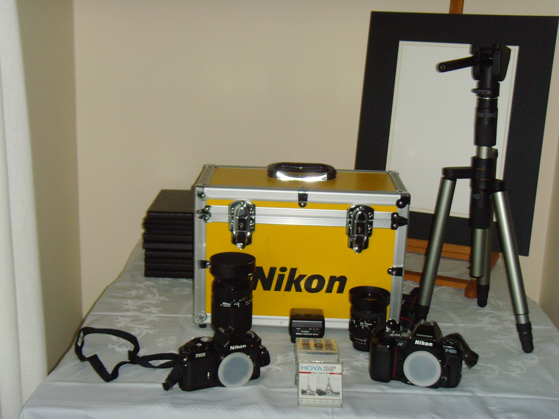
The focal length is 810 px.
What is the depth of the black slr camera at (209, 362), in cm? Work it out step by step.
Endpoints: (171, 370), (270, 363)
Real span ~ 16.0 cm
Span in pixels = sqrt((270 - 171)**2 + (370 - 363)**2) = 99 px
Distance = focal length * real span / span in pixels = 810 * 16.0 / 99 = 130.9 cm
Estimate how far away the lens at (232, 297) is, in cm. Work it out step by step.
Endpoints: (238, 252), (238, 331)
Real span ~ 14.3 cm
Span in pixels = 331 - 252 = 79 px
Distance = focal length * real span / span in pixels = 810 * 14.3 / 79 = 146.6 cm
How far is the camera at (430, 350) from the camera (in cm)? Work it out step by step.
Endpoints: (370, 345), (478, 358)
Real span ~ 18.1 cm
Span in pixels = sqrt((478 - 370)**2 + (358 - 345)**2) = 109 px
Distance = focal length * real span / span in pixels = 810 * 18.1 / 109 = 134.5 cm
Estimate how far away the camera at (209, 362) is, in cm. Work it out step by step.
Endpoints: (171, 370), (270, 362)
Real span ~ 15.9 cm
Span in pixels = sqrt((270 - 171)**2 + (370 - 362)**2) = 99 px
Distance = focal length * real span / span in pixels = 810 * 15.9 / 99 = 130.1 cm
